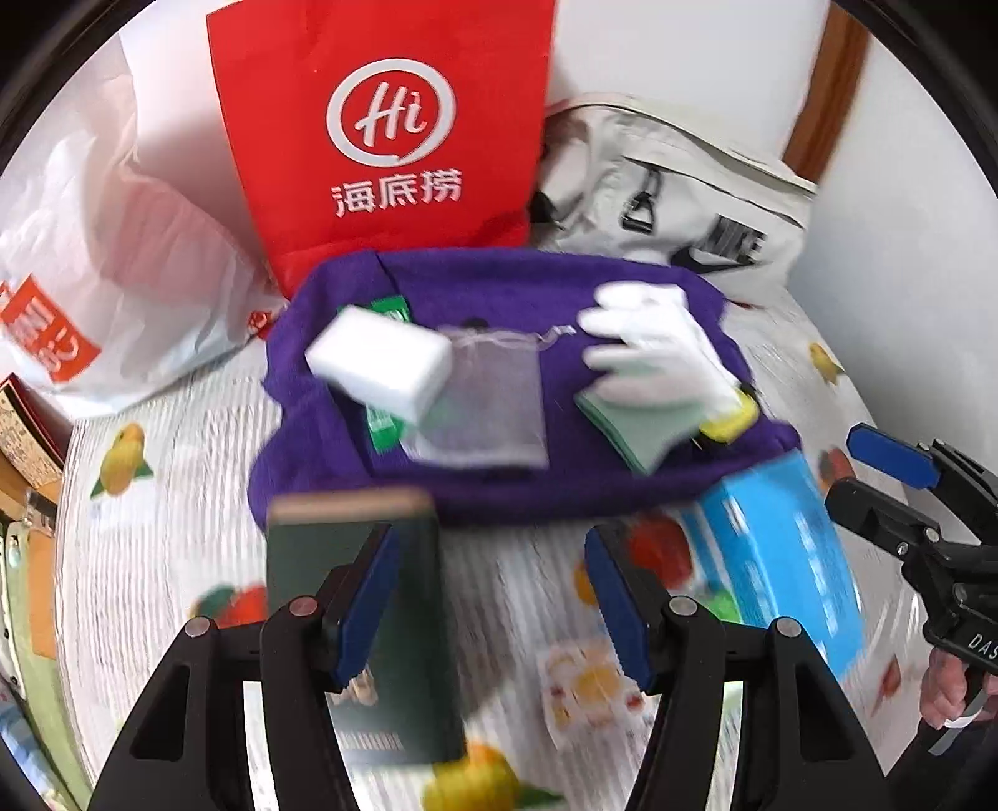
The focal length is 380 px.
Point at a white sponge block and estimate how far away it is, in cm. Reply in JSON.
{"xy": [381, 365], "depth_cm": 21.3}
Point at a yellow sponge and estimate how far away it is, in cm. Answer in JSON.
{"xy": [730, 425], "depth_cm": 22.1}
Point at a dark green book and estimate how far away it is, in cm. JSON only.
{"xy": [414, 645], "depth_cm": 12.8}
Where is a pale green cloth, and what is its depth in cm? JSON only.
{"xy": [630, 431], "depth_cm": 23.1}
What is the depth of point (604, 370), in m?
0.277
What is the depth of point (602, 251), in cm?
30.8
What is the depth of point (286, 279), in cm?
27.4
